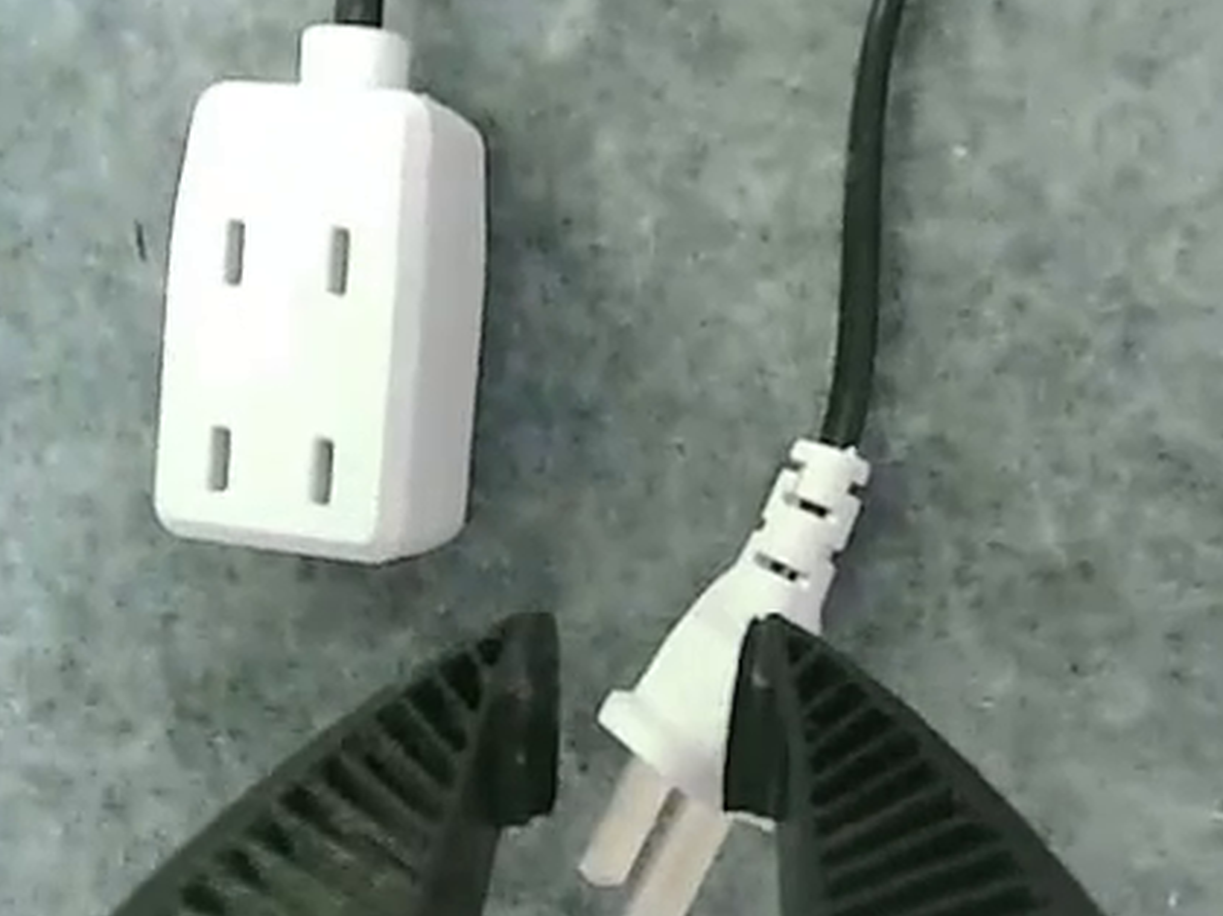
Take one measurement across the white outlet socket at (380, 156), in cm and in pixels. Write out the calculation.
Real size: about 3.1 cm
Edges: (187, 143), (487, 164)
Apparent size = sqrt((487 - 187)^2 + (164 - 143)^2) = 301 px
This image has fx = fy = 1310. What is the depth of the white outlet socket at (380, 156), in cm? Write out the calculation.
Depth = focal length * real size / apparent size = 1310 * 3.1 / 301 = 13.5 cm
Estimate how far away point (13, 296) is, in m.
0.167
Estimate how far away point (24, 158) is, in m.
0.165
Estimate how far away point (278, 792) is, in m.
0.101
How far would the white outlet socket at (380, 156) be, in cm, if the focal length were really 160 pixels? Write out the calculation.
Depth = focal length * real size / apparent size = 160 * 3.1 / 301 = 1.6 cm
